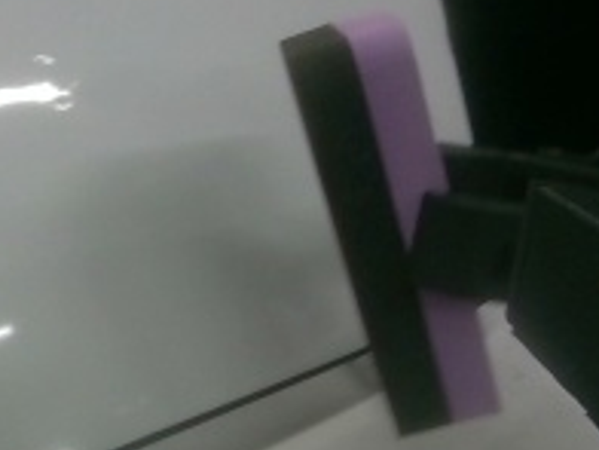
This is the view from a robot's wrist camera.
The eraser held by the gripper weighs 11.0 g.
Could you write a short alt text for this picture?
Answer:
A dark gripper holds a purple and black eraser in front of a shiny white surface.
Tell me if the surface at column 90, row 255 is nearer to the camera than 32 cm.
Answer:
yes
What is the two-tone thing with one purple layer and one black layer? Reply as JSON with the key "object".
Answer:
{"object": "eraser"}
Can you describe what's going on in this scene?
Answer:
A dark gripper reaches in from the right and holds a block-shaped eraser with a purple layer and a black layer. Behind it is a glossy, pale surface with bright reflections on the left and a dark line running along its lower edge. The picture is a little blurry.
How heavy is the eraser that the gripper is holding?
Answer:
The eraser weighs 11.0 g.
Kindly provide the distance between the surface at column 377, row 390 and the eraser @ column 398, row 218. Give it in cm.
Answer:
17.2 cm
